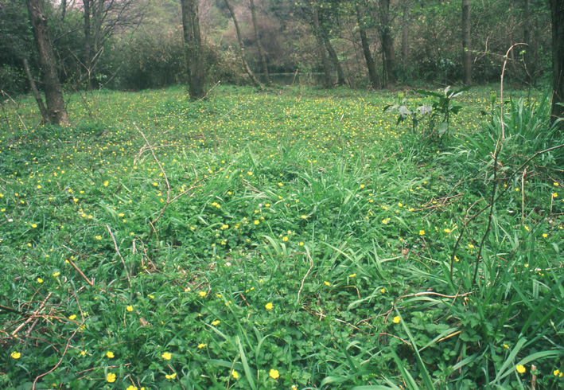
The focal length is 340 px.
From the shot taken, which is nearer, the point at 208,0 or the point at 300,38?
the point at 300,38

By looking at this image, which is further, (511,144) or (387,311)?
(511,144)

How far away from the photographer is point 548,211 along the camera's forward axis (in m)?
3.00

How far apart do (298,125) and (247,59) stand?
73.3 feet

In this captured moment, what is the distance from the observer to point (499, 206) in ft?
10.3

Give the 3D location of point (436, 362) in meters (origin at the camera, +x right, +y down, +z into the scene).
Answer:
(0.79, 0.86, 1.75)

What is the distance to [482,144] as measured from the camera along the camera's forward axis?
3.79m

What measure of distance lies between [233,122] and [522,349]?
244 inches

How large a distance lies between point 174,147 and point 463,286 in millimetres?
5002

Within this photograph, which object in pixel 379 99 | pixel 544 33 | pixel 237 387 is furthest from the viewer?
pixel 544 33

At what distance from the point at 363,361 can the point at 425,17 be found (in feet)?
49.8

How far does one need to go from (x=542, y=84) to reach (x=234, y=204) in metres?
9.99

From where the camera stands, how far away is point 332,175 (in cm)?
357

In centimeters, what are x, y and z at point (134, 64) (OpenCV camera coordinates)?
(-786, -699, 1830)

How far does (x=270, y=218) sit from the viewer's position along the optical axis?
3.00 meters

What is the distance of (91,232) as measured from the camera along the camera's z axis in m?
2.81

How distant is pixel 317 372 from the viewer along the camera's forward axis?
175 cm

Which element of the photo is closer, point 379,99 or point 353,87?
point 379,99

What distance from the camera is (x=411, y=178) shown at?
372 centimetres

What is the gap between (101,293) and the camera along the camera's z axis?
7.24ft

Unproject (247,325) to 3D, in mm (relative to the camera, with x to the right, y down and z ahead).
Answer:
(-193, 732, 1928)

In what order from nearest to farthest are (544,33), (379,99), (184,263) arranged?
1. (184,263)
2. (379,99)
3. (544,33)

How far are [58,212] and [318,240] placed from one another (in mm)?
2457
